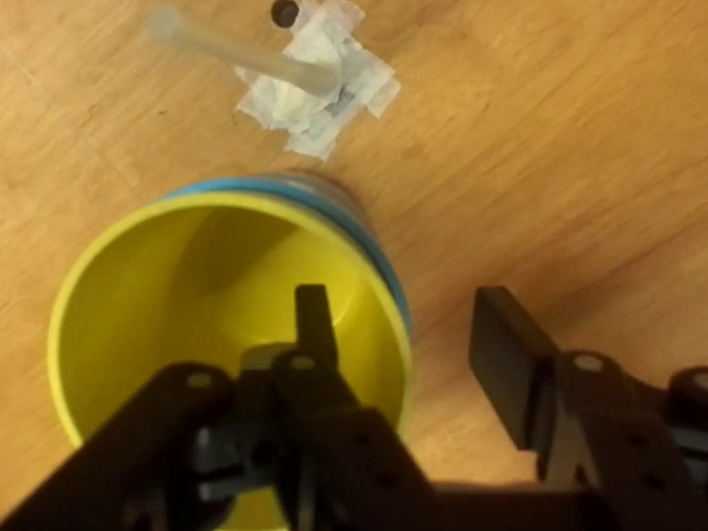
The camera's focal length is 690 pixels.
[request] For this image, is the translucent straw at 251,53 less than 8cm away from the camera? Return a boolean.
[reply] False
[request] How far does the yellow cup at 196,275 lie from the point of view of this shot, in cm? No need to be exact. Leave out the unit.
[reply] 22
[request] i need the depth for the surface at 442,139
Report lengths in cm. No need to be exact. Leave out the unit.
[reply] 23
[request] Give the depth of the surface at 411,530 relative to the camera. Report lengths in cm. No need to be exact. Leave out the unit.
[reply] 8
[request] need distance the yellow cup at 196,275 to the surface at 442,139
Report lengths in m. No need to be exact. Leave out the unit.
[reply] 0.09
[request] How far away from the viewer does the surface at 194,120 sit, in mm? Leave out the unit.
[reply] 231
